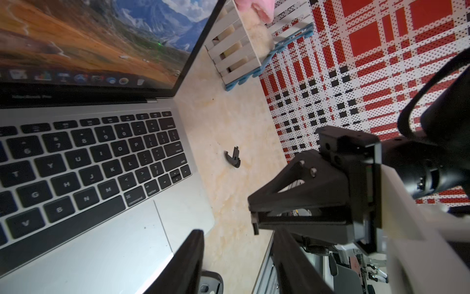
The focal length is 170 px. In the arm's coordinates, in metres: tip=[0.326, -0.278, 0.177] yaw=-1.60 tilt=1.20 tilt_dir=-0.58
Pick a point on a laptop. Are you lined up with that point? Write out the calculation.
Laptop: pixel (105, 201)
Where the gripper would land if lowered vertically: (122, 235)
Gap right in the picture ≈ -0.026 m
Gap up in the picture ≈ 0.029 m
Picture right, in the arm's axes = (cos(yaw), sin(yaw)) = (cos(-1.60), sin(-1.60)) = (-0.029, -1.000)
Picture up, in the arm's axes = (-sin(yaw), cos(yaw)) = (1.000, -0.029)
Move = gap right × picture right + gap up × picture up = -0.026 × (-0.029, -1.000) + 0.029 × (1.000, -0.029) = (0.030, 0.025) m
New position = tip + move = (0.326, -0.278) + (0.030, 0.025) = (0.356, -0.253) m
Distance to move = √(0.030² + 0.025²) = 0.039 m
Lined up (within 0.02 m)? 0.039 ≥ 0.02, so no
